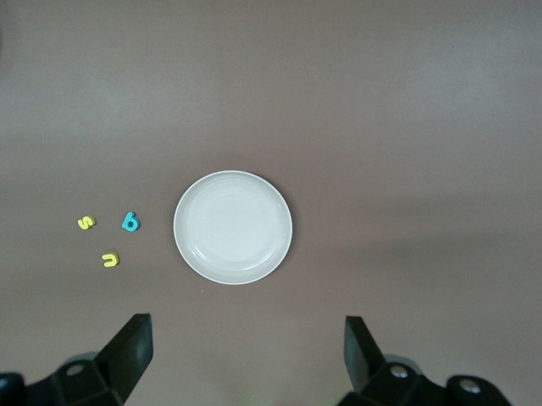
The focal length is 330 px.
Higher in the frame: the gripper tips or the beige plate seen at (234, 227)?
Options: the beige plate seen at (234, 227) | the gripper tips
the beige plate seen at (234, 227)
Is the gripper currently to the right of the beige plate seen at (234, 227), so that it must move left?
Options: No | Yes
Yes
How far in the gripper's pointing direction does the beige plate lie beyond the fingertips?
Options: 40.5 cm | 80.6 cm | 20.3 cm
40.5 cm
